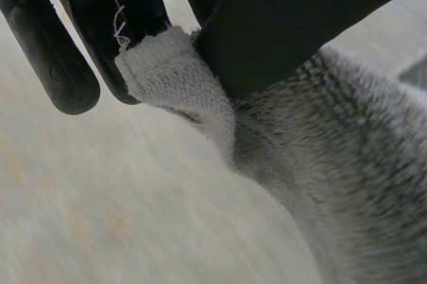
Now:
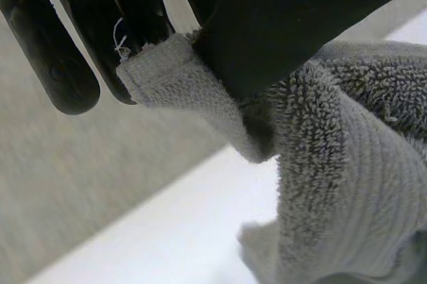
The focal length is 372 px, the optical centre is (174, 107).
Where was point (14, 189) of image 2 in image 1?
out of view
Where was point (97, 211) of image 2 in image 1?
out of view
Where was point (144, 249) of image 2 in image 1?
out of view
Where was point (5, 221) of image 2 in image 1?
out of view
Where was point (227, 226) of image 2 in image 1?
out of view
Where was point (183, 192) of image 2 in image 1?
out of view
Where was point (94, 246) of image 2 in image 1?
out of view
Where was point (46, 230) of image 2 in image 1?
out of view
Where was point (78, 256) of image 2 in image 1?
out of view
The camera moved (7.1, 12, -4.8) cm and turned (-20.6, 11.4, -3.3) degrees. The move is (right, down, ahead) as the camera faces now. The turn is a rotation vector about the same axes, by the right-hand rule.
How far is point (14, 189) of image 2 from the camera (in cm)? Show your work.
In image 1: out of view, so can't triangulate
Depth by eye: about 65.1 cm
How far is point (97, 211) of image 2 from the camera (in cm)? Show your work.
In image 1: out of view, so can't triangulate
Depth by eye: about 68.7 cm
